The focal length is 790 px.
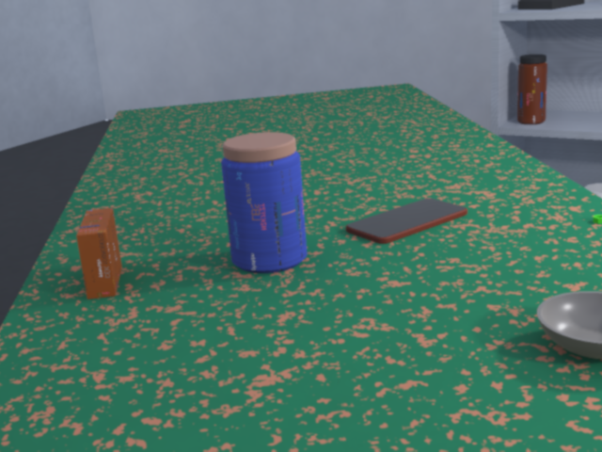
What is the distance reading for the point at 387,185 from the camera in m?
1.13

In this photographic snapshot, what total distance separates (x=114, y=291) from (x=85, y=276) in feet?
0.11

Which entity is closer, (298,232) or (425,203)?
(298,232)

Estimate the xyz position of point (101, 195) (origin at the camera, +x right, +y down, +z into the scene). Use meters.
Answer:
(-0.303, -0.046, 1.192)

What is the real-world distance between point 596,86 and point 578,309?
1358 millimetres

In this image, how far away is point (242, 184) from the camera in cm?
82.0

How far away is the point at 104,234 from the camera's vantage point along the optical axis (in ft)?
2.63

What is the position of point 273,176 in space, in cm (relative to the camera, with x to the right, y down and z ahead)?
(-2.9, -5.1, 81.5)

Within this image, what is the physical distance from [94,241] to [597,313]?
19.04 inches

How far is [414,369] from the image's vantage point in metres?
0.64

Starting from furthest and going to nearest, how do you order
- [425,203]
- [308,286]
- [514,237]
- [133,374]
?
[425,203]
[514,237]
[308,286]
[133,374]

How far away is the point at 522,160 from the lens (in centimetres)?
120.6

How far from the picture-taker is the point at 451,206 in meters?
1.00

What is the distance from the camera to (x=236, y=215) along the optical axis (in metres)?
0.84

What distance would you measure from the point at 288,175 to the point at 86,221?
0.22 meters

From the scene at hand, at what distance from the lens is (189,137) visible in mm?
1531

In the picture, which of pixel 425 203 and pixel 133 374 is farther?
pixel 425 203

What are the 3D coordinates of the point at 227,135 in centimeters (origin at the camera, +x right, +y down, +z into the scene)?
(-14.3, -17.6, 153.0)

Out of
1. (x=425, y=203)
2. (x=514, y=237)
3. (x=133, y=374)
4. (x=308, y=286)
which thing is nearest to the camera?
(x=133, y=374)

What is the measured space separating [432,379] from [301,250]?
0.28m

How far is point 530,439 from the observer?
0.54 metres

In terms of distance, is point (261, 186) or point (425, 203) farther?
point (425, 203)

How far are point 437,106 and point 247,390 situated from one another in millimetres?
1125
